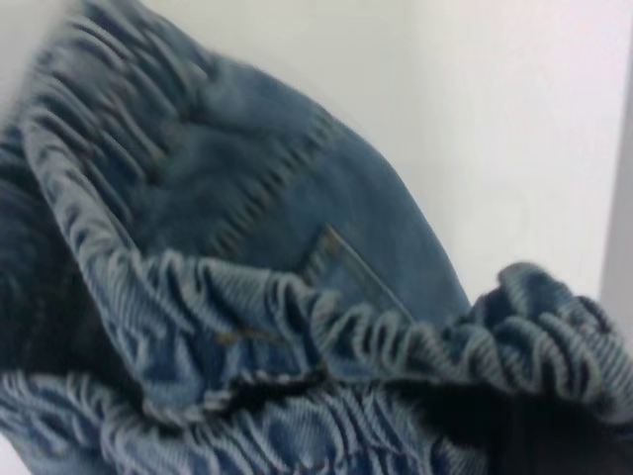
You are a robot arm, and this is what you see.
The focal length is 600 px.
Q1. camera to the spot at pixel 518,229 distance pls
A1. 38.6 cm.

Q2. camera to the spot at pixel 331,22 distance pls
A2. 25.0 cm.

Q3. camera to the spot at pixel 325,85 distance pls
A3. 25.7 cm.

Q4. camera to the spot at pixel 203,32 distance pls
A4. 21.5 cm.

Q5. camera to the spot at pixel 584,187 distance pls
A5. 42.3 cm.

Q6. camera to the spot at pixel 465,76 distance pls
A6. 31.1 cm.

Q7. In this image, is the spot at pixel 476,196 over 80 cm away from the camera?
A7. Nope.

